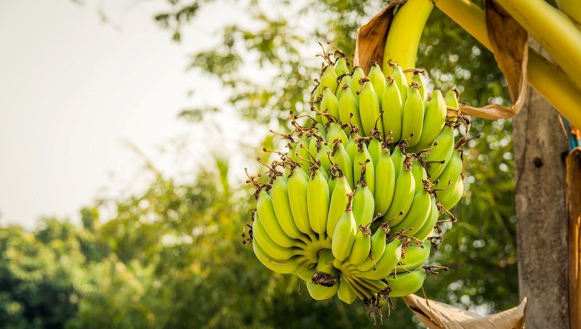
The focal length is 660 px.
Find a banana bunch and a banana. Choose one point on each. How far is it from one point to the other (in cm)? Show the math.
Banana bunch: at (359, 186), depth ≈ 100.9 cm
Banana: at (344, 231), depth ≈ 96.2 cm
Offset in the image plane ≈ 7.0 cm
Depth offset = 100.9 - 96.2 = 4.7 cm
Straight-line distance = √(offset in the image plane² + depth offset²) = √(7.0² + 4.7²) = 8.4 cm
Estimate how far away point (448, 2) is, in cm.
136.9
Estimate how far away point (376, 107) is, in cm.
112.4
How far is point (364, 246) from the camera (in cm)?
97.0
